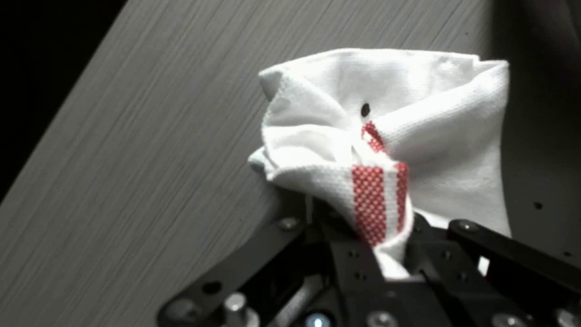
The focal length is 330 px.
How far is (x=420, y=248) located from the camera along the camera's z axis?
0.11 metres

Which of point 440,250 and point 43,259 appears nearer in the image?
point 440,250

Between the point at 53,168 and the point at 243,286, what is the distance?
135mm

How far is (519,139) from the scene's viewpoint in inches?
7.61

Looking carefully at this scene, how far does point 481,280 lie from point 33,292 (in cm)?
21.1

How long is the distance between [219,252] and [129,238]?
0.158ft

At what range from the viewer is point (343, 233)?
116 mm

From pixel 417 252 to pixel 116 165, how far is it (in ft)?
0.48

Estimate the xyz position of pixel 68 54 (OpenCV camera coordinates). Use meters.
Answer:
(-0.106, -0.053, 0.158)

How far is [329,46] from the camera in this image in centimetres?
17.2

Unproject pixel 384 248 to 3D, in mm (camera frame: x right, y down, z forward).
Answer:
(31, 28, 112)

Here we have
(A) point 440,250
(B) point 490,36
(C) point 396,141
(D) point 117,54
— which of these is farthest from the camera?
(B) point 490,36

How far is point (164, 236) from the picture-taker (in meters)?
0.18

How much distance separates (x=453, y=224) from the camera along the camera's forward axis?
127 millimetres

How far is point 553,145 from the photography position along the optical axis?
0.646ft

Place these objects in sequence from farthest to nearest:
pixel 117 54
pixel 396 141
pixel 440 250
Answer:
pixel 117 54 > pixel 396 141 > pixel 440 250

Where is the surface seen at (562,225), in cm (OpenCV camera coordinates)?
(16.9, 3.8, 20.8)

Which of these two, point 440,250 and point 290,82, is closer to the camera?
point 440,250

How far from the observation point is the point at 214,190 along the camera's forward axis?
7.04 inches

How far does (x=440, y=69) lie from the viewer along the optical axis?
0.14 m

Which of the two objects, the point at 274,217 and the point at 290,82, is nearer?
the point at 290,82

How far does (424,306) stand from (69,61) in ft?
0.59

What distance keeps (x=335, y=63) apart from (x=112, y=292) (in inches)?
6.59
